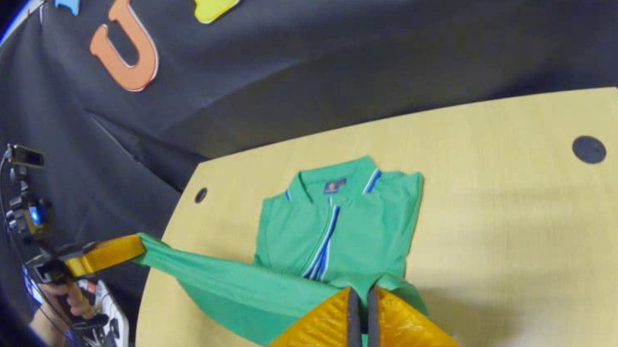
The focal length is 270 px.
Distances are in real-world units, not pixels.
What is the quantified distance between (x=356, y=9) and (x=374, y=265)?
0.383 metres

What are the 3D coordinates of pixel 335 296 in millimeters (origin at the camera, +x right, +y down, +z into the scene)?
(11, 72, 123)

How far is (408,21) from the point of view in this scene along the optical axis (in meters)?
0.288

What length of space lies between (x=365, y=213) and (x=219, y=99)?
41.4 cm

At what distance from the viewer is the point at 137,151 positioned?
0.853 metres

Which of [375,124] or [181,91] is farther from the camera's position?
[181,91]

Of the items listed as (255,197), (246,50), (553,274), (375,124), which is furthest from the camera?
(255,197)

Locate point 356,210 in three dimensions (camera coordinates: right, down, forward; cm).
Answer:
(6.7, 5.9, 36.7)

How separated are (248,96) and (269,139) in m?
0.148

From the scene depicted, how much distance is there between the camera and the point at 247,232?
1.580ft

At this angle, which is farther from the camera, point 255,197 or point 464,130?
point 255,197

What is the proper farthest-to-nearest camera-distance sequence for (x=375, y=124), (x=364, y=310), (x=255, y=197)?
(x=255, y=197) > (x=375, y=124) > (x=364, y=310)

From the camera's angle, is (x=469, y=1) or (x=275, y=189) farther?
(x=275, y=189)

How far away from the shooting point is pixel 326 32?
343mm

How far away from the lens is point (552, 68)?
10.02 inches

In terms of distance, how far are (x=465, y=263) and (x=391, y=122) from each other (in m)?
0.319

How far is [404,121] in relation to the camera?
1.483 feet

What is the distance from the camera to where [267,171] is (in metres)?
0.581

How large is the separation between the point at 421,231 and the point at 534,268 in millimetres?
152

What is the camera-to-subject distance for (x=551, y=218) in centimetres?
20.3

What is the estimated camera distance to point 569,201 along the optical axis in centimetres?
19.7

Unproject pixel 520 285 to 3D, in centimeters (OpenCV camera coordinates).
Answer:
(21.1, 13.6, 18.5)

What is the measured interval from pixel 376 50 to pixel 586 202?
0.377 meters
